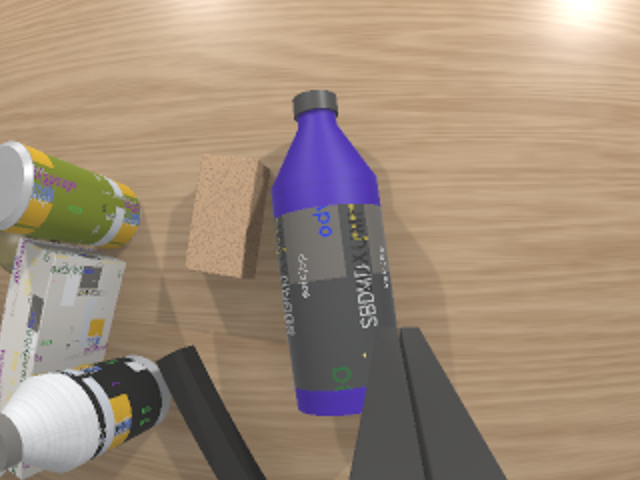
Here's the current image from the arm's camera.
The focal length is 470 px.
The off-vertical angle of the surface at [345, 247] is 70 degrees.
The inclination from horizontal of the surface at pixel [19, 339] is 0 degrees.
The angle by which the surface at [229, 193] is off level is 0 degrees.
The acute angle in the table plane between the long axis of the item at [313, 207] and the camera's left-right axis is 83 degrees.
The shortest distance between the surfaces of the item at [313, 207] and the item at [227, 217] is 0.6 in.
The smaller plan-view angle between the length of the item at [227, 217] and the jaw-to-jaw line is 83 degrees.
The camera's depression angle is 79 degrees.
